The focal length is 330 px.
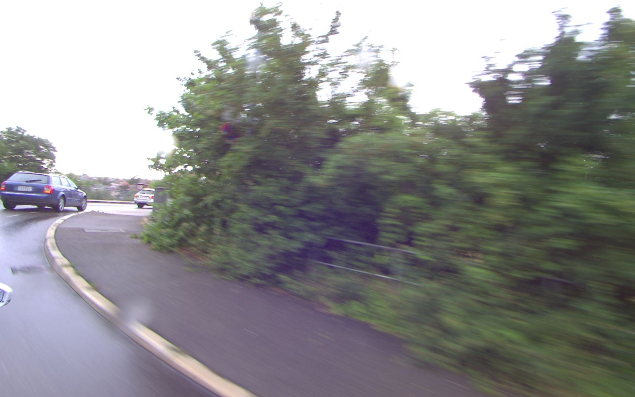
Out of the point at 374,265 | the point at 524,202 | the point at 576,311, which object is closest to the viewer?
the point at 576,311

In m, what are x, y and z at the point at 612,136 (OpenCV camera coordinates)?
(3.50, -0.82, 3.89)

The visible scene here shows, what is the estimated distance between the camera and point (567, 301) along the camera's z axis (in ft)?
13.5

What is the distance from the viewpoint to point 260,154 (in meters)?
5.75

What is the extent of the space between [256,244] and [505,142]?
4404 mm

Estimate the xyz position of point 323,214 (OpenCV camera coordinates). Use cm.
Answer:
(8, 12, 572)

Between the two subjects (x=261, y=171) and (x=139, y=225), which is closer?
(x=261, y=171)

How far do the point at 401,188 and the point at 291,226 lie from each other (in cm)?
201

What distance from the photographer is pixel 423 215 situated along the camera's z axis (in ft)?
17.5

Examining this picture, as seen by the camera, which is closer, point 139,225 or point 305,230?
point 305,230

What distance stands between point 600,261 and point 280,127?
4.64 meters

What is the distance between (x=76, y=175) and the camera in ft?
101

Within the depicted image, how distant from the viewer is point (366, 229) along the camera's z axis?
558 cm

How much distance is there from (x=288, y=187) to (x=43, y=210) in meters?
13.5

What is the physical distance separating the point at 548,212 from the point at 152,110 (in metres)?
8.01

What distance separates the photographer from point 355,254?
549 cm

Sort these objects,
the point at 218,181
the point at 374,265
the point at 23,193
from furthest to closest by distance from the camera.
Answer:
the point at 23,193
the point at 218,181
the point at 374,265

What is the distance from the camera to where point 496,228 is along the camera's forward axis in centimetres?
442

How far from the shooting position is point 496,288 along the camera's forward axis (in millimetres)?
3877

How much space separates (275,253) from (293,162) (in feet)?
5.11

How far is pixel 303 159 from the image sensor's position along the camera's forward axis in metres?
5.82

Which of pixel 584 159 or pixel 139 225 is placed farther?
pixel 139 225

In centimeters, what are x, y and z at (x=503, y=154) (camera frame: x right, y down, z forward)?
(252, -69, 445)
